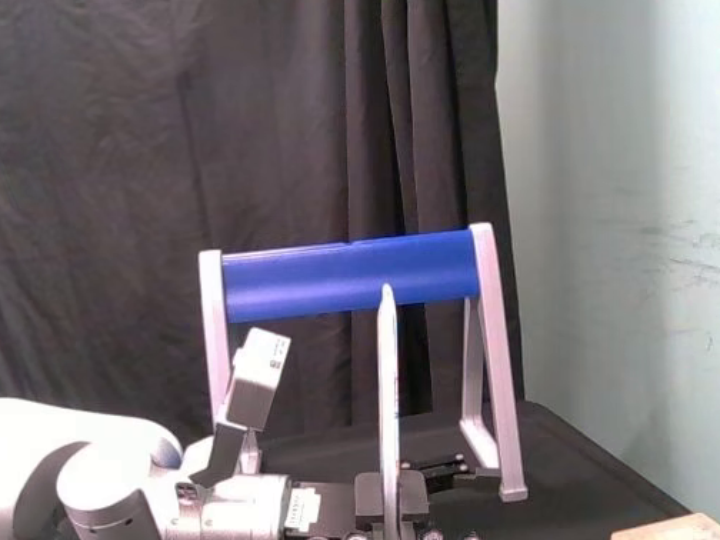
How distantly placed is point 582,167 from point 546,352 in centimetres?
45.4

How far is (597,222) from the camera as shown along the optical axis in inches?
41.64

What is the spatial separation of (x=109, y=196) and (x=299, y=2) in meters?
0.594

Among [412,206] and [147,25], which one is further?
[147,25]

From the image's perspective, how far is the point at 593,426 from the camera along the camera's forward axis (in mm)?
1165

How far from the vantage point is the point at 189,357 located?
129.8cm

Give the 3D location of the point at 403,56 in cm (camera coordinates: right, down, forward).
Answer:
(7.3, -35.8, 95.2)

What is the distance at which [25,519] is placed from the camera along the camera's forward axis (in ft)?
1.219

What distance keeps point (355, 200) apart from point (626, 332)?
21.82 inches

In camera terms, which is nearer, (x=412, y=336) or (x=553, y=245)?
(x=412, y=336)

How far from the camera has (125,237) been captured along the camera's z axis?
1.277 meters

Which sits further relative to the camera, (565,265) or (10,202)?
(10,202)

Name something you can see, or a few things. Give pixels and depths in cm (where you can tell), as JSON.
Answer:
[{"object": "curtain", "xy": [109, 106], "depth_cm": 123.7}, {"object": "thermometer", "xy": [389, 392]}]

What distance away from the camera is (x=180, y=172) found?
1.234 metres

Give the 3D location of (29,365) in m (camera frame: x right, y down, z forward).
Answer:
(-0.817, 0.235, 1.366)

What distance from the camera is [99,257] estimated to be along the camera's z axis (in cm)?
129.4

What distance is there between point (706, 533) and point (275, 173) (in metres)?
0.990

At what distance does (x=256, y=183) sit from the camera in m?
1.212
